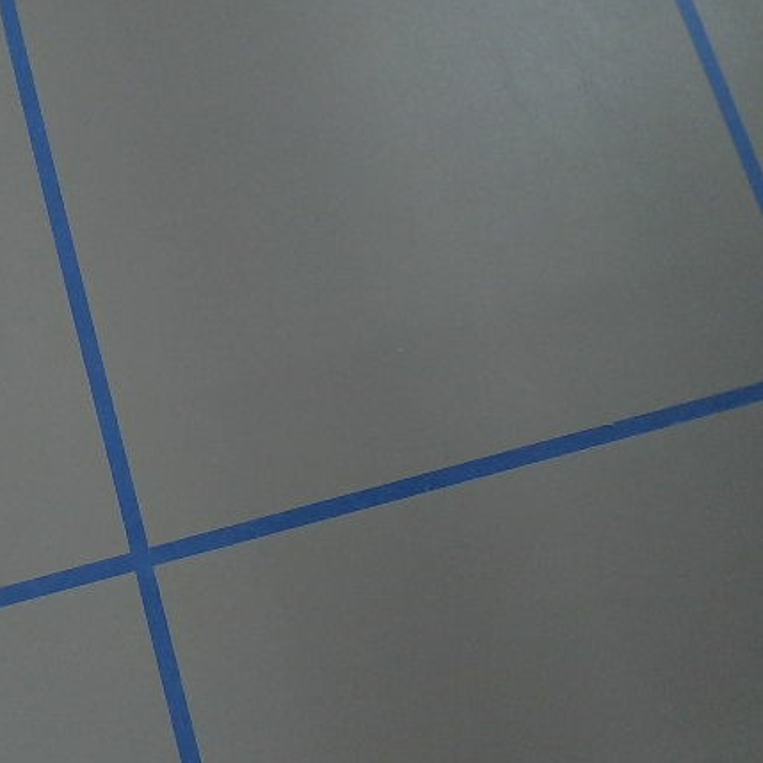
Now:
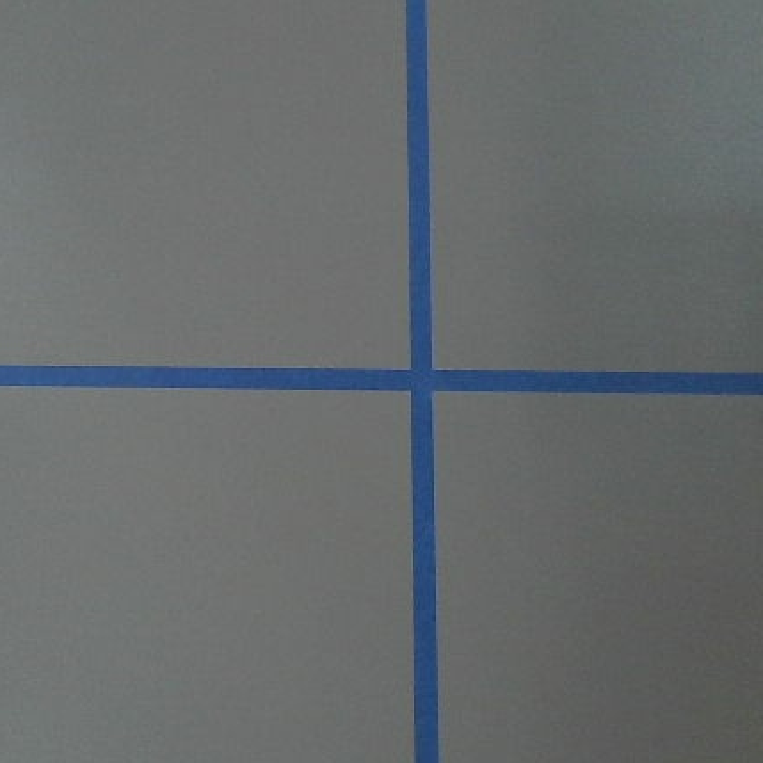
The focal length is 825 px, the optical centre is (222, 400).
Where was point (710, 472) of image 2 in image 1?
[391, 569]
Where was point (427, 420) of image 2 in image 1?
[156, 591]
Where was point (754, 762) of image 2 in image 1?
out of view
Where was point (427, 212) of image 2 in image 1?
[113, 410]
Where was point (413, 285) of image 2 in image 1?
[117, 477]
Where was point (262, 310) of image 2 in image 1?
out of view
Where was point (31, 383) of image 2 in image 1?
out of view
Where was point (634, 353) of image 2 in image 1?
[308, 487]
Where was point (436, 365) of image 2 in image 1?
[151, 542]
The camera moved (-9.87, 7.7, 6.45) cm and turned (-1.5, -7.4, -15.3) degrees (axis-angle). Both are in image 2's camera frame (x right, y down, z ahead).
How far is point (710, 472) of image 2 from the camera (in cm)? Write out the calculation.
In image 1: (391, 569)
Lens distortion: small
Without the rotation = (391, 569) rotated by (1.5, 7.4, 15.3) degrees = (453, 606)
Parallax in x = 453 - 710 = -257 px
Pixels from centre = 453 - 222 = 231 px
Depth = (focal length × move right - pixels from centre × move ahead) / parallax = (825 × (-9.87) - 231 × 6.45) / (-257) = (-8142.75 - 1489.95) / (-257) = -9632.7 / (-257) = 37.5 cm
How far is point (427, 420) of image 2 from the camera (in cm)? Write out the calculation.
In image 1: (156, 591)
Lens distortion: small
Without the rotation = (156, 591) rotated by (1.5, 7.4, 15.3) degrees = (217, 558)
Parallax in x = 217 - 427 = -210 px
Pixels from centre = 217 - 222 = -5 px
Depth = (focal length × move right - pixels from centre × move ahead) / parallax = (825 × (-9.87) - (-5) × 6.45) / (-210) = (-8142.75 - (-32.25)) / (-210) = -8110.5 / (-210) = 38.6 cm
